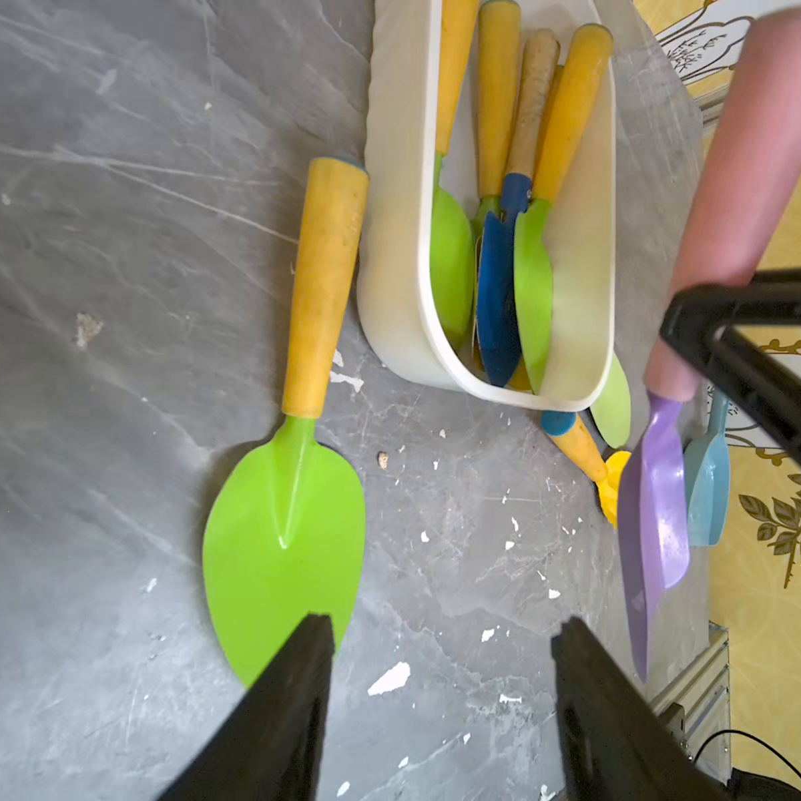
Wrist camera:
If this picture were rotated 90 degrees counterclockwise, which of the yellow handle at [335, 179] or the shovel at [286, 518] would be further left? The yellow handle.
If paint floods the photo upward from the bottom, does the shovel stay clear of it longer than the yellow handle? No.
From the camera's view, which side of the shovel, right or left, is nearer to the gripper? Right.
